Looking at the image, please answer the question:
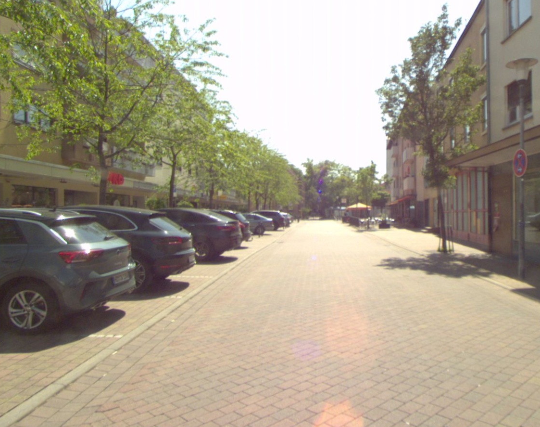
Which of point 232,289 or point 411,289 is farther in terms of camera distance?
point 232,289

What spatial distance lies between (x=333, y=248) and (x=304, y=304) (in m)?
11.2

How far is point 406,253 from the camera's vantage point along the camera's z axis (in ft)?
55.5

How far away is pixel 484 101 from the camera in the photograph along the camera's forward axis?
1719 cm

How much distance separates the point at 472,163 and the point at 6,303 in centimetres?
1202

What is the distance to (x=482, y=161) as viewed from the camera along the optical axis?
12360 mm

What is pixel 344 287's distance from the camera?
9.17 meters

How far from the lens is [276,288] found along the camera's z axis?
31.2ft

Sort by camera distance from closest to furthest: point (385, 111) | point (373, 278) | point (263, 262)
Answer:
point (373, 278) → point (263, 262) → point (385, 111)

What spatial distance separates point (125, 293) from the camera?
664 centimetres

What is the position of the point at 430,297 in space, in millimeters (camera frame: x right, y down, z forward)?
(3133, 1605, 8048)

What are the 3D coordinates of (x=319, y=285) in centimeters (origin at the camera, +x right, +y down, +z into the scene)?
(118, 159, 963)

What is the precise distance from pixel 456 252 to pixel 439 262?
9.86 feet

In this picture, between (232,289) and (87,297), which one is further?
(232,289)

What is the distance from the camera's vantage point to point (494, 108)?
14.2 m

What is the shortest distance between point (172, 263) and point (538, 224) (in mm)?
10230

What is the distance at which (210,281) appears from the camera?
35.3 ft

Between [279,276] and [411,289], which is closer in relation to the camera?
[411,289]

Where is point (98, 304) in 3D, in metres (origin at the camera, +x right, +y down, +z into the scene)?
(-2.14, 1.17, 5.94)

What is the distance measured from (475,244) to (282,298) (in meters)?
13.3

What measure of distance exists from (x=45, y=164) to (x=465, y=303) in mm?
21179

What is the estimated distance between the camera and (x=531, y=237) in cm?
1267

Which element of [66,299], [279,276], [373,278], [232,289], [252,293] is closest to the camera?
[66,299]
